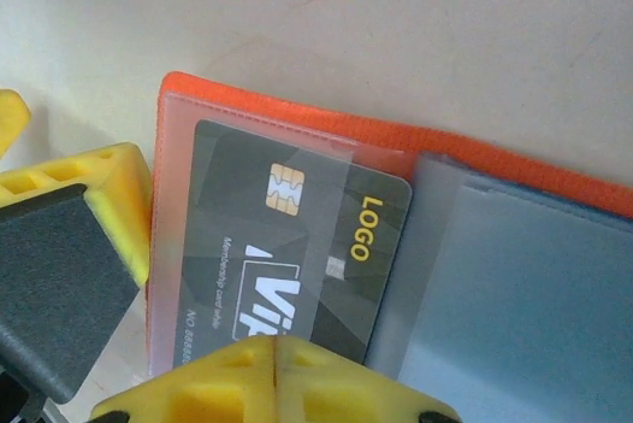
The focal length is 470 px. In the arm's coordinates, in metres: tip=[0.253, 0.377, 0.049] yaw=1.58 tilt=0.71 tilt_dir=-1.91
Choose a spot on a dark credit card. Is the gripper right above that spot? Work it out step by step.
Dark credit card: pixel (294, 250)
Spot straight below the gripper: (324, 321)
Error right in the picture ≈ -0.008 m
Error up in the picture ≈ 0.016 m
Picture right, in the arm's axes = (cos(yaw), sin(yaw)) = (cos(1.58), sin(1.58)) = (-0.009, 1.000)
Picture up, in the arm's axes = (-sin(yaw), cos(yaw)) = (-1.000, -0.009)
Move = error right × picture right + error up × picture up = -0.008 × (-0.009, 1.000) + 0.016 × (-1.000, -0.009) = (-0.016, -0.008) m
Target = tip + move = (0.253, 0.377) + (-0.016, -0.008) = (0.237, 0.369) m
Length of the move = √((-0.016)² + (-0.008)²) = 0.018 m
Lined up (within 0.02 m)? 0.018 < 0.02, so yes
